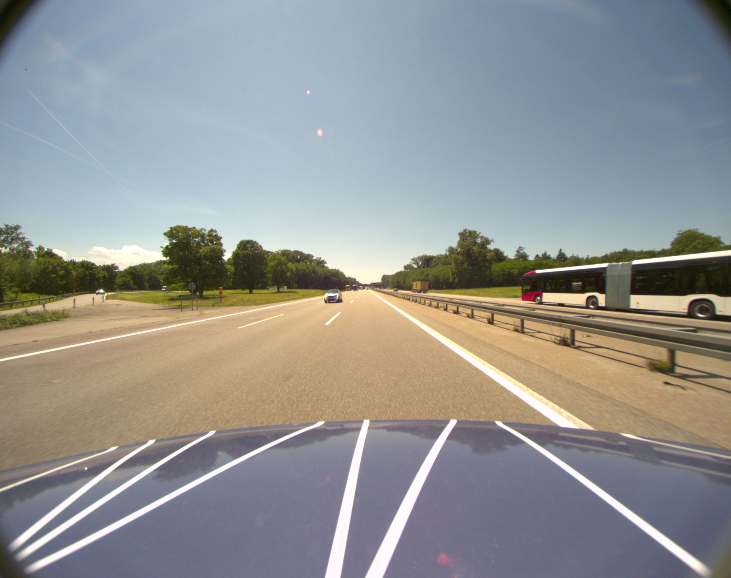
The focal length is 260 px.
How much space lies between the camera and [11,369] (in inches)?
248

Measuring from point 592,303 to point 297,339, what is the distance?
70.2 ft

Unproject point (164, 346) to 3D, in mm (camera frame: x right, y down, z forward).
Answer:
(-6522, 1772, 8283)

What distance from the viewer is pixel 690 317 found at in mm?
15305

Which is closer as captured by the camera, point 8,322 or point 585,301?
point 8,322

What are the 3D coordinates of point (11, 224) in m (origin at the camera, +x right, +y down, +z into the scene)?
(-49.96, -9.41, 36.07)

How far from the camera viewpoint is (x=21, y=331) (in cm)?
1292

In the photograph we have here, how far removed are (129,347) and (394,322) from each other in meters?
9.71

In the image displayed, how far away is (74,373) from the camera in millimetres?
5752

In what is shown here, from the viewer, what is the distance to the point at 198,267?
40805 millimetres

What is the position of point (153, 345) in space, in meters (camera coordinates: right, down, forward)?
(-7.21, 1.79, 8.67)

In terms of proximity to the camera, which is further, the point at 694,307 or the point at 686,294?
the point at 686,294

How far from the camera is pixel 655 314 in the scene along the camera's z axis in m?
16.7

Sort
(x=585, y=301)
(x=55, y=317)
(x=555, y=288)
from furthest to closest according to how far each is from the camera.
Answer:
(x=555, y=288) > (x=585, y=301) > (x=55, y=317)

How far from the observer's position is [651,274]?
49.3ft

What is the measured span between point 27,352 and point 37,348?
38.5 inches

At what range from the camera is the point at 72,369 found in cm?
601

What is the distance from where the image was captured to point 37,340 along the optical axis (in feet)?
34.1

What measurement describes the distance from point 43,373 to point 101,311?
24958 millimetres

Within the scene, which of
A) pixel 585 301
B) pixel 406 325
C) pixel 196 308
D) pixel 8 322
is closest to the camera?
pixel 406 325

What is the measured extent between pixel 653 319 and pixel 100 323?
31.6 m

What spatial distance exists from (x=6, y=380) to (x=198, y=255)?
1655 inches

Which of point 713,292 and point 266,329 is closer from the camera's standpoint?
point 266,329
